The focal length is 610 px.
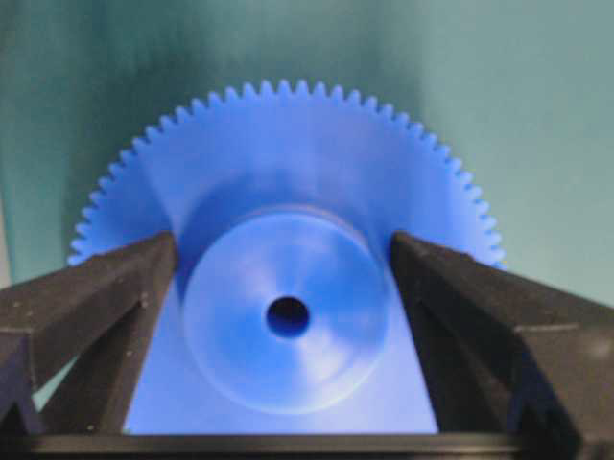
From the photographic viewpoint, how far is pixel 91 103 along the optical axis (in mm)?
164

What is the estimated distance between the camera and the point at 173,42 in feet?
0.523

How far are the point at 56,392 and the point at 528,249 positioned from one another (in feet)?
0.419

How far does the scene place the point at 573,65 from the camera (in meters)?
0.159

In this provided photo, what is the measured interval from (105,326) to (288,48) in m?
0.083

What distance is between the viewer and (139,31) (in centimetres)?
15.8

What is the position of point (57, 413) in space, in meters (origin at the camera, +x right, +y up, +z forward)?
(-0.048, -0.038, 0.122)

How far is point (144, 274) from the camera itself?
0.487ft

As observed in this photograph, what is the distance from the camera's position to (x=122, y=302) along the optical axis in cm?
13.5

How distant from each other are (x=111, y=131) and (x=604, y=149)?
0.134 metres

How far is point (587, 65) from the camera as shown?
0.159 meters

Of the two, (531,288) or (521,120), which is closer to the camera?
(531,288)

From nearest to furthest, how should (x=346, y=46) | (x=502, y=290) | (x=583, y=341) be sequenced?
1. (x=583, y=341)
2. (x=502, y=290)
3. (x=346, y=46)

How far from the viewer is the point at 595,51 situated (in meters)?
0.158

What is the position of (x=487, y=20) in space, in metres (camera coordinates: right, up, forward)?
(0.049, 0.053, 0.156)

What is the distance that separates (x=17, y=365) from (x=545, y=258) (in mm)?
141

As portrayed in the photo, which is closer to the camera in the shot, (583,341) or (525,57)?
(583,341)

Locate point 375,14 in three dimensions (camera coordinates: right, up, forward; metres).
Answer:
(0.020, 0.054, 0.156)

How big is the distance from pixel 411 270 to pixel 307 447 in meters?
0.080

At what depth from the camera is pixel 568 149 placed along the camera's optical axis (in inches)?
6.47

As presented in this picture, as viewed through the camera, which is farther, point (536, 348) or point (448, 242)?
point (448, 242)

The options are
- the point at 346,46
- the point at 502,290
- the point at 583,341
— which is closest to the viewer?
the point at 583,341
